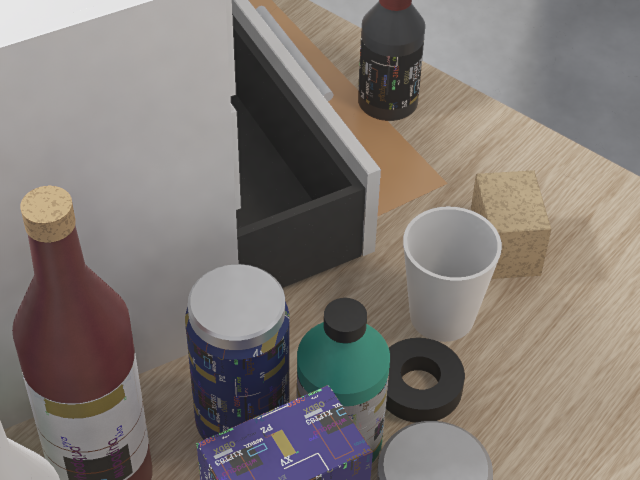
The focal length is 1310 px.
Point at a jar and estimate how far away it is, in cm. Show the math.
Location: (237, 347)
Edges: (188, 355), (288, 344)
Apparent span = √((288 − 188)² + (355 − 344)²) = 101 px
True span ≈ 7.2 cm
Distance = focal length × true span / apparent span = 1310 × 7.2 / 101 = 93.4 cm
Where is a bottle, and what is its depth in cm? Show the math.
Location: (77, 354)
Edges: (15, 345), (130, 327)
Apparent span = √((130 − 15)² + (345 − 327)²) = 116 px
True span ≈ 7.3 cm
Distance = focal length × true span / apparent span = 1310 × 7.3 / 116 = 82.4 cm
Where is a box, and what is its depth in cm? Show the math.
Location: (514, 220)
Edges: (497, 172), (527, 276)
Apparent span = √((527 − 497)² + (276 − 172)²) = 108 px
True span ≈ 9.3 cm
Distance = focal length × true span / apparent span = 1310 × 9.3 / 108 = 112.8 cm
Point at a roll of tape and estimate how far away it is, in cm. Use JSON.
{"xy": [429, 362], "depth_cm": 105.0}
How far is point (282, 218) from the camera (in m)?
1.040
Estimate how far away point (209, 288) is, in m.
0.922
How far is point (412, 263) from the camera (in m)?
1.016
